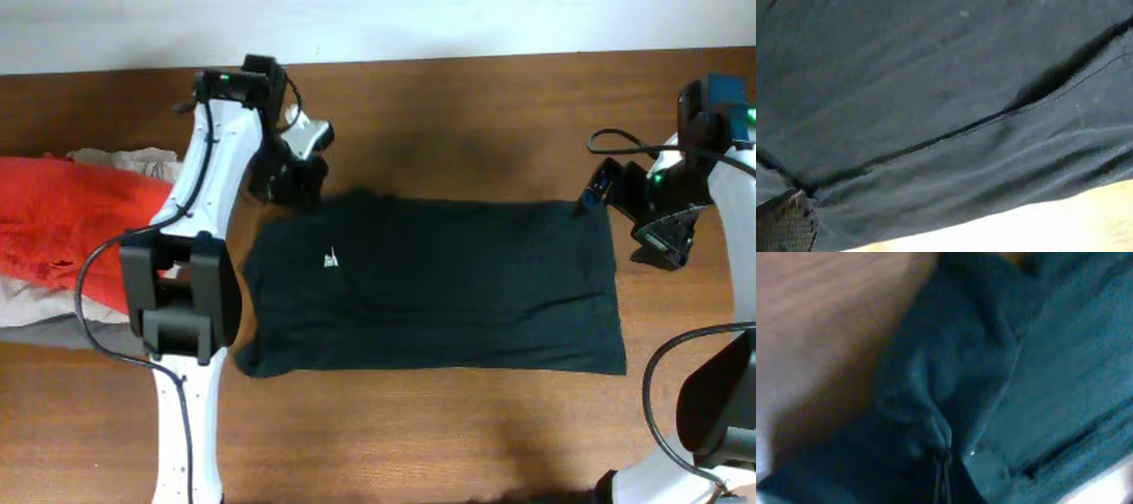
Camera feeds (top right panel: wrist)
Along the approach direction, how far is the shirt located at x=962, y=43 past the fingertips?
Around 16.8 centimetres.
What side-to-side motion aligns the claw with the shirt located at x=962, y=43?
1.4 centimetres to the left.
